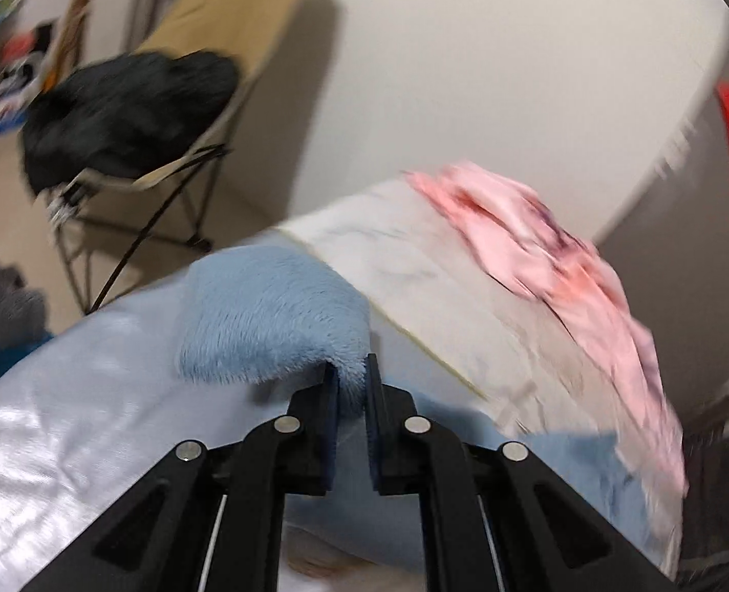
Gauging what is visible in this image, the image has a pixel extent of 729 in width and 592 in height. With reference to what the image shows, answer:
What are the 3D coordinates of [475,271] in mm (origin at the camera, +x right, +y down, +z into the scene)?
(155, -33, 421)

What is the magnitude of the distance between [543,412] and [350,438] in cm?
23.7

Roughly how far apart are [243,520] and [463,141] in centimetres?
73.9

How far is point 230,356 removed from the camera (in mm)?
110

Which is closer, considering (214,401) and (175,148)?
(214,401)

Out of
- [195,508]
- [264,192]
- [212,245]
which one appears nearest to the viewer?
[195,508]

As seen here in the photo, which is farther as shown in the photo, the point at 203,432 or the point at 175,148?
the point at 175,148

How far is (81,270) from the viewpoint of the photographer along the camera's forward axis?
63.1 cm

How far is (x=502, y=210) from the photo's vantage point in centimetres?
42.0

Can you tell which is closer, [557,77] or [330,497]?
[330,497]

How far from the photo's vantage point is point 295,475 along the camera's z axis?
0.063 meters

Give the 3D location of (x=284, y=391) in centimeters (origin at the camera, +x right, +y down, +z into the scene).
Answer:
(-5.1, 6.1, 19.1)

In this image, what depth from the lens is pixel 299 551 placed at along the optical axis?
131mm

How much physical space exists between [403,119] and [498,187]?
36.5 centimetres

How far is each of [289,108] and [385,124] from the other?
0.309 meters

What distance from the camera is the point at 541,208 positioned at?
44.9 centimetres

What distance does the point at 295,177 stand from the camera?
90.0 cm

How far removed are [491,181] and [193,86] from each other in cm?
55.8

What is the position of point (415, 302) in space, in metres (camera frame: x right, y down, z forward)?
(0.052, 0.006, 0.318)

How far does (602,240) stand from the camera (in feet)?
1.900

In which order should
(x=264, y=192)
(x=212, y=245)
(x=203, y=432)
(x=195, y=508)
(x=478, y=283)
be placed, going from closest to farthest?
1. (x=195, y=508)
2. (x=203, y=432)
3. (x=478, y=283)
4. (x=212, y=245)
5. (x=264, y=192)

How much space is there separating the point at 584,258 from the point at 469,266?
0.241 m

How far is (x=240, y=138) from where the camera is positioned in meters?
0.908
